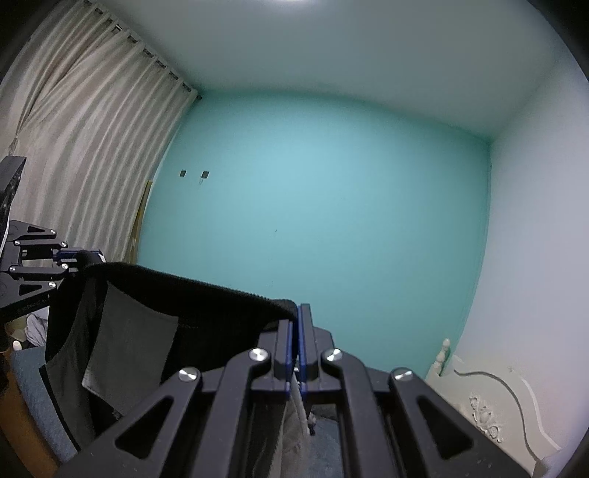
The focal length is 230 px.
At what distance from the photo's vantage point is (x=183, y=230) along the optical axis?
1758 mm

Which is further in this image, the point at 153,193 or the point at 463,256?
the point at 153,193

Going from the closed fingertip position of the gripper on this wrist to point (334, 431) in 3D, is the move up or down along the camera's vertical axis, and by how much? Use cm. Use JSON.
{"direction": "down", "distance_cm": 93.1}

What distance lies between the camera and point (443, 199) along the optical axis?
1.328 meters

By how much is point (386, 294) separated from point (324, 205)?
0.738 metres

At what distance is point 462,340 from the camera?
1.113 metres

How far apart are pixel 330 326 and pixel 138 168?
2.084 meters

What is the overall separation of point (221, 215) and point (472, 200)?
1.956 m

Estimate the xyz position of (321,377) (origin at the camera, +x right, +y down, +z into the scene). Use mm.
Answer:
(10, 44, 70)

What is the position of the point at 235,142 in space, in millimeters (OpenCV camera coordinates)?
(-503, -931, 1725)

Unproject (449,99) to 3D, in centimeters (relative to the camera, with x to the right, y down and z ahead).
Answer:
(114.8, -112.2, 108.1)

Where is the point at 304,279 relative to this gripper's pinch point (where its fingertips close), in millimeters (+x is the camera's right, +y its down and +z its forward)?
(71, 156, 1384)

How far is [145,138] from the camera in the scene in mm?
1522

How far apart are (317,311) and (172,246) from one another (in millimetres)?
1327

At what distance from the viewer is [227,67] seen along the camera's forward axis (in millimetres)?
1446

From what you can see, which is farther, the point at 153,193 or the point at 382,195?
the point at 153,193

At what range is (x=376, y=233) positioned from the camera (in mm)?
1432

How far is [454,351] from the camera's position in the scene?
1.177 m

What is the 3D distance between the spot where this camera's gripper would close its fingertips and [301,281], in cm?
139.9

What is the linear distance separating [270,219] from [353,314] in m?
0.870

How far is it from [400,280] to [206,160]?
1824 mm

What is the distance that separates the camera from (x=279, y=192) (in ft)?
5.246

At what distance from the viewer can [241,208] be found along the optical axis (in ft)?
5.421

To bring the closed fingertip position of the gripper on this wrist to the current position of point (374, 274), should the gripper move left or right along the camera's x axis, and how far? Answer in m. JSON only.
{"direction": "right", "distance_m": 0.532}
